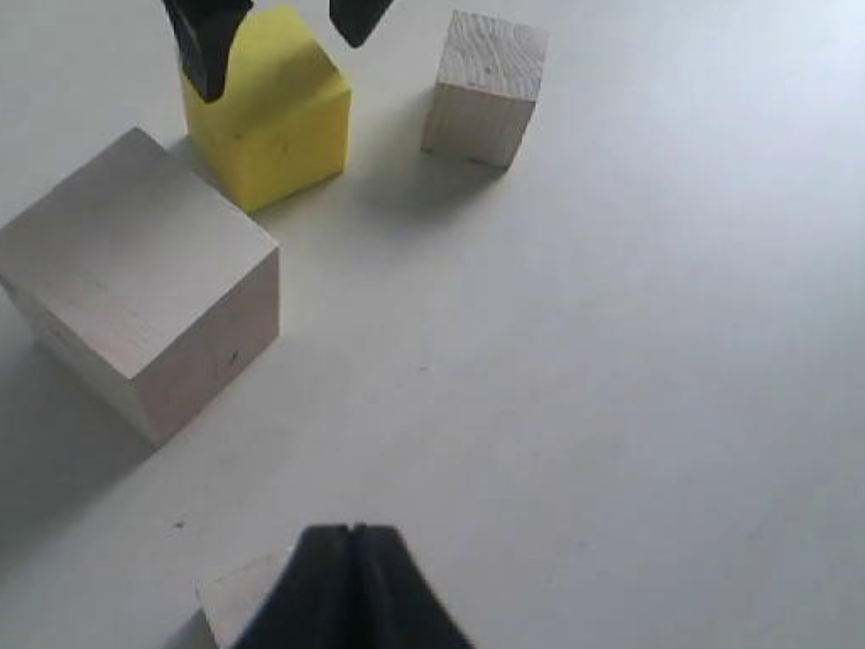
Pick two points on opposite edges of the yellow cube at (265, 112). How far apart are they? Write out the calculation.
True size ~ 7.9 cm
Edge pixels: (204, 153), (335, 66)
Size in pixels = sqrt((335 - 204)**2 + (153 - 66)**2) = 157 px
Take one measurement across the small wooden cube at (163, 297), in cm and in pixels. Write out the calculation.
True size ~ 10.9 cm
Edge pixels: (54, 188), (239, 373)
Size in pixels = sqrt((239 - 54)**2 + (373 - 188)**2) = 262 px
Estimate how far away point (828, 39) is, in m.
0.50
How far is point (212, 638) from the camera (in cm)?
33.5
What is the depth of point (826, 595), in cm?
36.0
